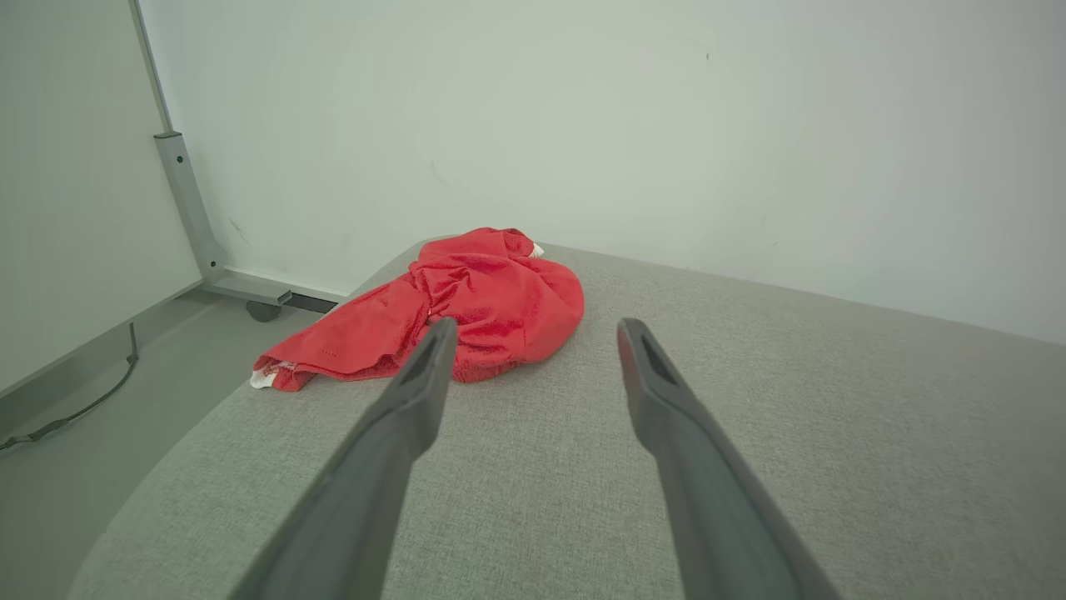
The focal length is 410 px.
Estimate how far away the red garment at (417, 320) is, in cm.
32.2
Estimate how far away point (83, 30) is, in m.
0.578
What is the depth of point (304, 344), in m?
0.303
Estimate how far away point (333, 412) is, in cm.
27.4
